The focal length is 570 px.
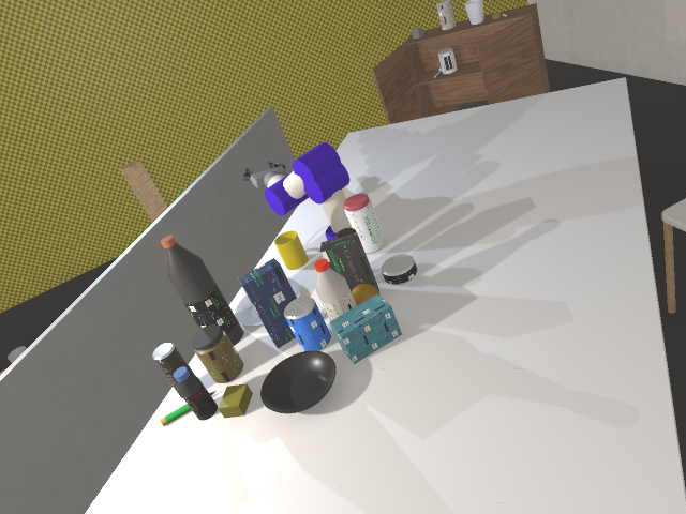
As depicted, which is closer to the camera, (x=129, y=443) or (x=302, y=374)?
(x=302, y=374)

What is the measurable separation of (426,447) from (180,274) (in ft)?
2.16

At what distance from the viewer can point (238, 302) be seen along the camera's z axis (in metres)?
1.56

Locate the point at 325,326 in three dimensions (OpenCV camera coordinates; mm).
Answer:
(-40, 155, 1268)

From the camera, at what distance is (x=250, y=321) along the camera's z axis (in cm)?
143.7

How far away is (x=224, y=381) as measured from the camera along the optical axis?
1282 mm

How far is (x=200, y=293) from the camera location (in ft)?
4.30

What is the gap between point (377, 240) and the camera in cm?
150.8

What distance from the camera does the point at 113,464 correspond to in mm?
1537

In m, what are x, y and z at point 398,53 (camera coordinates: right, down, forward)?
(0.267, -0.989, 2.745)

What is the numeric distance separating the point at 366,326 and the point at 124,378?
2.653ft

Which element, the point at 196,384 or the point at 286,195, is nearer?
the point at 196,384

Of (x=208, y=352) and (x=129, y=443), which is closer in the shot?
(x=208, y=352)

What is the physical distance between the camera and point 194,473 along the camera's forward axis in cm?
110.0

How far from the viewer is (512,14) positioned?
2.55 meters

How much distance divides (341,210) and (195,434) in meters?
0.70

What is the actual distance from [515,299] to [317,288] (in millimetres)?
417
